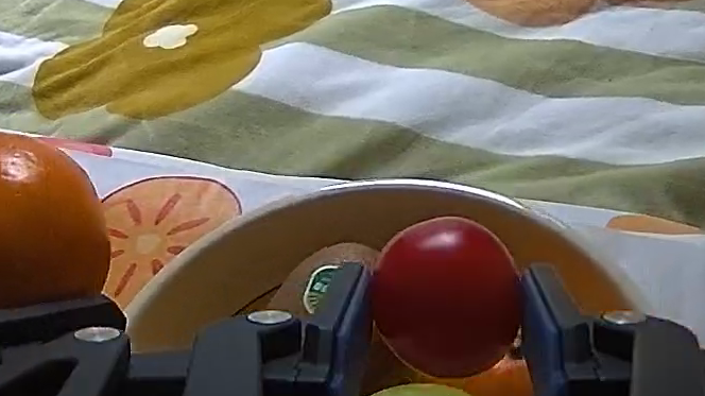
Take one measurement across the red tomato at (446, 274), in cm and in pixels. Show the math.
True span ≈ 3.0 cm
Opposite edges: (446, 217), (446, 379)
Apparent span = 379 - 217 = 162 px
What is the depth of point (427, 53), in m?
0.684
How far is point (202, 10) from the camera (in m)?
0.763
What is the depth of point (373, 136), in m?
0.611
